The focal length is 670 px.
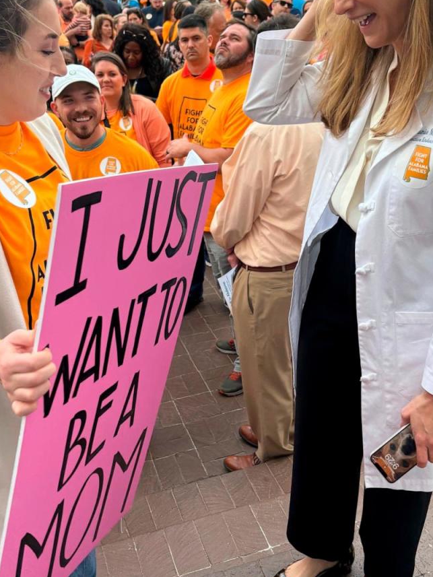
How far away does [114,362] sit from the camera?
154 cm

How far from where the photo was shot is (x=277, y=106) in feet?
7.16

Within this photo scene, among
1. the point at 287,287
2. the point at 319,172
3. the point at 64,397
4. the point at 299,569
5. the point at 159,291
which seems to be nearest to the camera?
the point at 64,397

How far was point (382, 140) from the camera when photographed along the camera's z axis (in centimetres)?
172

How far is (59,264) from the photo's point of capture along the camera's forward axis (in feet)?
3.87

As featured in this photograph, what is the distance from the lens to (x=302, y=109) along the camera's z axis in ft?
7.14

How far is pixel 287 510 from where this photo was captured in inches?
112

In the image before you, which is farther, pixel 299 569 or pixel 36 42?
pixel 299 569

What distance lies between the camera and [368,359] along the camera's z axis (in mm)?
1812

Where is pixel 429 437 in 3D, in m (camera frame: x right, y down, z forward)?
(0.53, 0.37, 1.67)

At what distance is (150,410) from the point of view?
6.21 ft

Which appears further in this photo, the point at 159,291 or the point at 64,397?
the point at 159,291

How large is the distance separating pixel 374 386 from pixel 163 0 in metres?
11.3

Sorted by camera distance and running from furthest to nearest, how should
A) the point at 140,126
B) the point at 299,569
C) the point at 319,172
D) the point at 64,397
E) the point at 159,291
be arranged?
1. the point at 140,126
2. the point at 299,569
3. the point at 319,172
4. the point at 159,291
5. the point at 64,397

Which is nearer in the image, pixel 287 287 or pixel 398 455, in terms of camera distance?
pixel 398 455

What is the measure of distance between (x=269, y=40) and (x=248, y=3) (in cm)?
637

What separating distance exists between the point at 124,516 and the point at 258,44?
7.08 feet

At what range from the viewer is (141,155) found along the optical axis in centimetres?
391

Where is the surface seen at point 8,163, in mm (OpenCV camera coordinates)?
(-519, -311, 1672)

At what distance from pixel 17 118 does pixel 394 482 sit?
4.48 feet

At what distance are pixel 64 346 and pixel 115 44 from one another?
5.35 m

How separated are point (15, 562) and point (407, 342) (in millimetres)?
1058

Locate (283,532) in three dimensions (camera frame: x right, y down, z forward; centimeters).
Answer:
(27, 98, 271)
